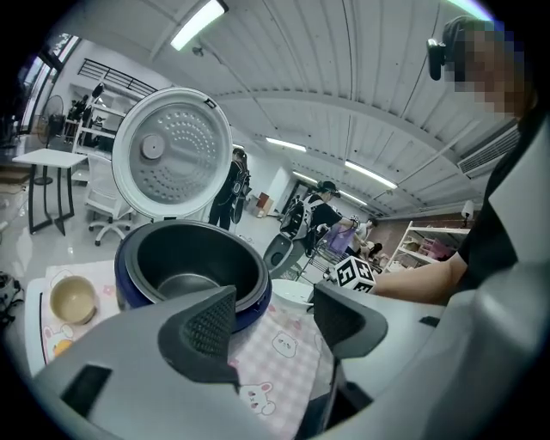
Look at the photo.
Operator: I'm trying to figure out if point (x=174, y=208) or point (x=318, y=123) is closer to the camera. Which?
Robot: Pretty sure it's point (x=174, y=208).
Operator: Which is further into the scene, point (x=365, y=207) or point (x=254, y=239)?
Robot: I think point (x=365, y=207).
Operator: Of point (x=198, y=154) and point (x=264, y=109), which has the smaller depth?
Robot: Point (x=198, y=154), I think.
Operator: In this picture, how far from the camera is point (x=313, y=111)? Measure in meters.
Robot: Close to 1.94 m.
